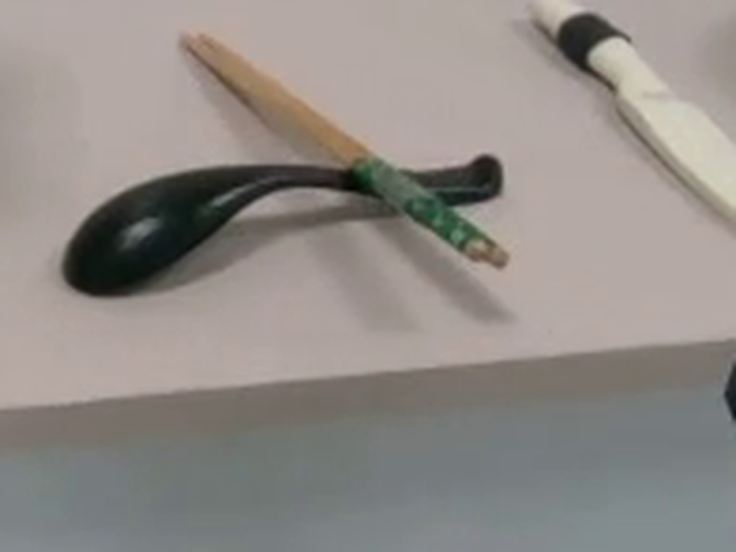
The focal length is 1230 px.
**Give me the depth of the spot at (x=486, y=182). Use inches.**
It's 18.5 inches away.

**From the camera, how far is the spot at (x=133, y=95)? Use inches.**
Roughly 20.5 inches.

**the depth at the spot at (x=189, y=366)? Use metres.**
Roughly 0.373 metres from the viewpoint.

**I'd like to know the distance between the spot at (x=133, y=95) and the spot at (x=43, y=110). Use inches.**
About 1.5 inches.

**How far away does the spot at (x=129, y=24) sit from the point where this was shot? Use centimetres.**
The depth is 58.5 centimetres.

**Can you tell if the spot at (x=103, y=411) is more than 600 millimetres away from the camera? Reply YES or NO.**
NO

